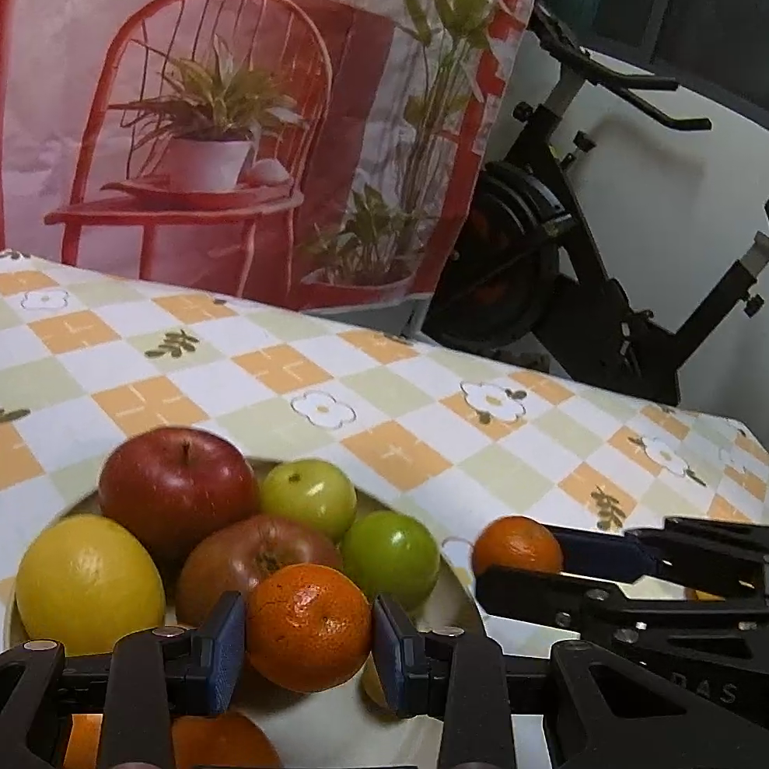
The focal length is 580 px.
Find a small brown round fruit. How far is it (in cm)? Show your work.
Position in the image: (246, 552)
Edge pixels: (175, 590), (320, 532)
Size in pixels = √((320 − 175)² + (590 − 532)²) = 156 px
True size ≈ 5.8 cm
Depth = focal length × true size / size in pixels = 580 × 5.8 / 156 = 21.6 cm
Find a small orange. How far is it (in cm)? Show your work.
Position in the image: (306, 640)
Edge pixels: (308, 563), (308, 692)
Size in pixels = 692 − 563 = 129 px
True size ≈ 3.4 cm
Depth = focal length × true size / size in pixels = 580 × 3.4 / 129 = 15.3 cm
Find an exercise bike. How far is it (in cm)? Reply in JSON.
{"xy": [505, 288], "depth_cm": 133.6}
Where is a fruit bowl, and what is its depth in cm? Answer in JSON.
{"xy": [337, 727], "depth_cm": 21.6}
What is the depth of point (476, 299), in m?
1.402
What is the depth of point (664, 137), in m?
1.100
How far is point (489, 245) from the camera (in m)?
1.311
